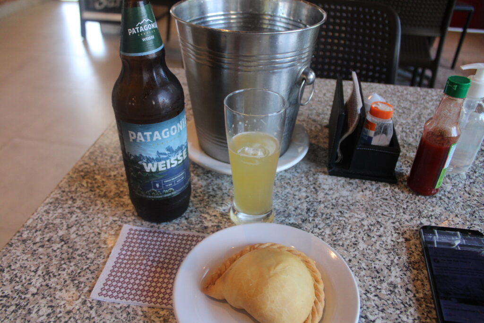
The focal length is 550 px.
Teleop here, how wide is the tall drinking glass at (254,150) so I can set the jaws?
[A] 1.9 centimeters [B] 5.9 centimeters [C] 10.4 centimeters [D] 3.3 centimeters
[B]
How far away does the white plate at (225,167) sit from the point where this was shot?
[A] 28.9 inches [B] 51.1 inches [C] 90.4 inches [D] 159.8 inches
[A]
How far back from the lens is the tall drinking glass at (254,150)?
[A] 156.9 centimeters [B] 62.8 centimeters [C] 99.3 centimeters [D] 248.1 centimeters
[B]
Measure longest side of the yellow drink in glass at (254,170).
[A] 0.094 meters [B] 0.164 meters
[A]
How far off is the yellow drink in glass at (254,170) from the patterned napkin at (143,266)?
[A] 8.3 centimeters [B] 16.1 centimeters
[B]
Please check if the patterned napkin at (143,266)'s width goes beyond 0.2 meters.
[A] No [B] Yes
[A]
